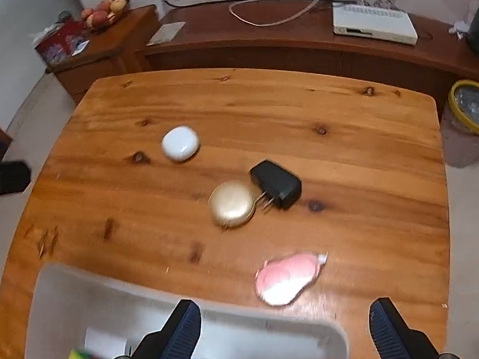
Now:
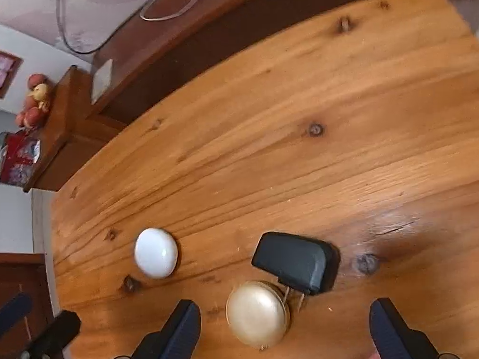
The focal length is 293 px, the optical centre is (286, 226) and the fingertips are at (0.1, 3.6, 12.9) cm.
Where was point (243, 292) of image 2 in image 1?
[232, 184]
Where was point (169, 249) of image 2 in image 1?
[193, 145]
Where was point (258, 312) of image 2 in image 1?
[235, 200]
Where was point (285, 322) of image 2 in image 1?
[248, 215]
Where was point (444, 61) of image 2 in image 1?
[413, 135]
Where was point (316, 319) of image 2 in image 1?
[266, 225]
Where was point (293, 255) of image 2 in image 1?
[277, 177]
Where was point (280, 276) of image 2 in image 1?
[264, 182]
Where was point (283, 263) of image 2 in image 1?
[268, 178]
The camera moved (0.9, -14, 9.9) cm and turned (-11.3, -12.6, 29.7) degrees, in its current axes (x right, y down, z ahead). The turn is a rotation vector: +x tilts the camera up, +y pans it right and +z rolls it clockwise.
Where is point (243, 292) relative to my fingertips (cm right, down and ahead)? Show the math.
Same point in image 1: (232, 184)
Lens distortion: small
Without the rotation = (232, 184) rotated by (11.3, 12.6, -29.7) degrees = (265, 144)
Shift in y = 144 - 292 = -148 px
Pixels from centre = 144 - 226 = -82 px
Depth = (focal length * move down - pixels from centre * move ahead) / shift = (293 * (-14) - (-82) * 9.9) / (-148) = (-4102 - (-811.8)) / (-148) = -3290.2 / (-148) = 22.2 cm
Right of the camera = (x - centre x) * depth / focal length = (243 - 286) * 22.2 / 293 = -3.3 cm
Down from the camera = (y - centre y) * depth / focal length = (292 - 226) * 22.2 / 293 = 5.0 cm
From the fingertips = (right, down, depth) - fingertips = (-3.3, 5.0, 22.2) - (0.1, 3.6, 12.9) = (-3.4, 1.4, 9.3) cm
Would closing now pinch that exact spot? no
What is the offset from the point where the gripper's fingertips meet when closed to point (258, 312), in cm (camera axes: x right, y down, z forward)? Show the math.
Same point in image 1: (235, 200)
Lens distortion: small
Without the rotation = (235, 200) rotated by (11.3, 12.6, -29.7) degrees = (276, 156)
Shift in y = 156 - 312 = -156 px
Pixels from centre = 156 - 226 = -70 px
Depth = (focal length * move down - pixels from centre * move ahead) / shift = (293 * (-14) - (-70) * 9.9) / (-156) = (-4102 - (-693)) / (-156) = -3409 / (-156) = 21.9 cm
Right of the camera: about -2.2 cm
Down from the camera: about 6.6 cm
From the fingertips = (right, down, depth) - fingertips = (-2.2, 6.6, 21.9) - (0.1, 3.6, 12.9) = (-2.3, 3.0, 9.0) cm
Would closing now pinch that exact spot? no
